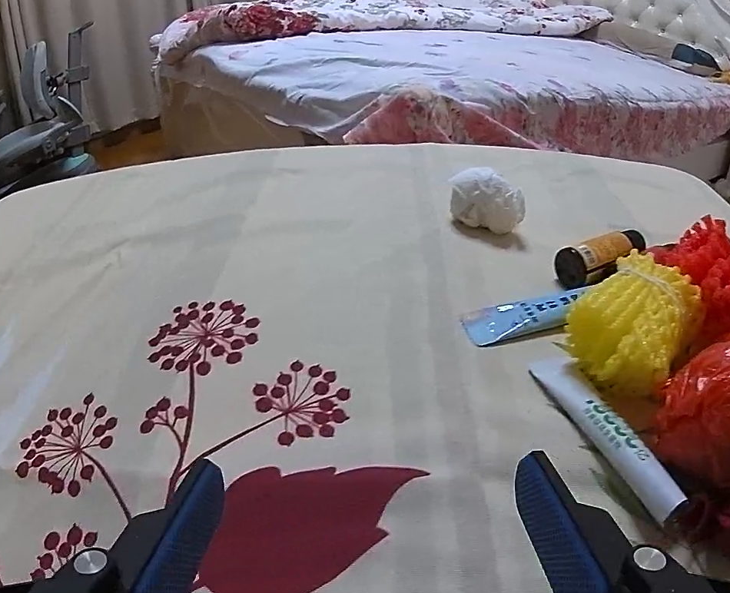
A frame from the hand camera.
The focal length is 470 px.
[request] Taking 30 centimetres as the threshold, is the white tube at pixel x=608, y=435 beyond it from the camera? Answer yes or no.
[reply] no
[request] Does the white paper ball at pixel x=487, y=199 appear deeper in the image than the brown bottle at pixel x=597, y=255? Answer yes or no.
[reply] yes
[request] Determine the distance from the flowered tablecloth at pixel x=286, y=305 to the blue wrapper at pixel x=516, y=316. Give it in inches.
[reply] approximately 4.6 inches
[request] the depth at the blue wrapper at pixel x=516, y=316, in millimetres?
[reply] approximately 223 millimetres
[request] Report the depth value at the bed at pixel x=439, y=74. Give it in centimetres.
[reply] approximately 68.1 centimetres
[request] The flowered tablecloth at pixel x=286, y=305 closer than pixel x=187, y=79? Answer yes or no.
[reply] yes
